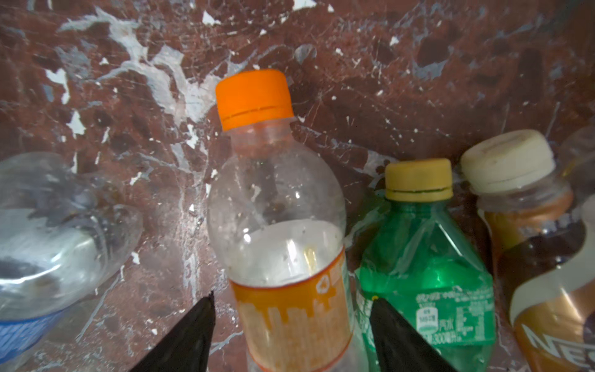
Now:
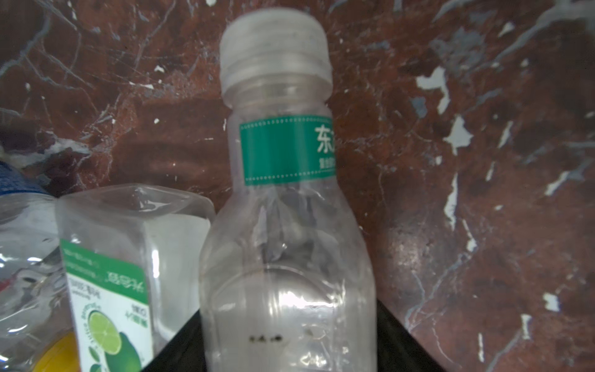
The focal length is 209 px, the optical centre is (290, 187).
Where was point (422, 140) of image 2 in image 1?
[51, 119]
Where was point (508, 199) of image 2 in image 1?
[108, 180]
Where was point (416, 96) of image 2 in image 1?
[46, 84]
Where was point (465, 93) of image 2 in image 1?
[80, 96]
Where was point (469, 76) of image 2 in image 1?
[82, 84]
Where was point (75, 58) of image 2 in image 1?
out of view
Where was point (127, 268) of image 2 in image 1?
out of view
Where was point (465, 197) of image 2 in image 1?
[82, 172]
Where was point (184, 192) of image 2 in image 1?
out of view
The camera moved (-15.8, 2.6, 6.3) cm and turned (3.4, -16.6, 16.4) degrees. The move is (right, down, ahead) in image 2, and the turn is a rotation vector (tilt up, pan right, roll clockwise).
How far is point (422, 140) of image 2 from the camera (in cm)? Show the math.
Match in image 1: (51, 119)
Lens distortion: small
Corrected for the turn = (51, 119) rotated by (-3.4, 16.6, -16.4) degrees = (154, 192)
Shift in x = 154 − 422 = -268 px
Pixels from centre = 154 − 290 = -136 px
Depth = (focal length × move right − pixels from centre × move ahead) ÷ shift = (209 × (-15.8) − (-136) × 6.3) ÷ (-268) = (-3302.2 − (-856.8)) ÷ (-268) = -2445.4 ÷ (-268) = 9.1 cm
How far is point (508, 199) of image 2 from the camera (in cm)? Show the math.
Match in image 1: (108, 180)
Lens distortion: small
Corrected for the turn = (108, 180) rotated by (-3.4, 16.6, -16.4) degrees = (200, 228)
Shift in x = 200 − 508 = -308 px
Pixels from centre = 200 − 290 = -90 px
Depth = (focal length × move right − pixels from centre × move ahead) ÷ shift = (209 × (-15.8) − (-90) × 6.3) ÷ (-308) = (-3302.2 − (-567)) ÷ (-308) = -2735.2 ÷ (-308) = 8.9 cm
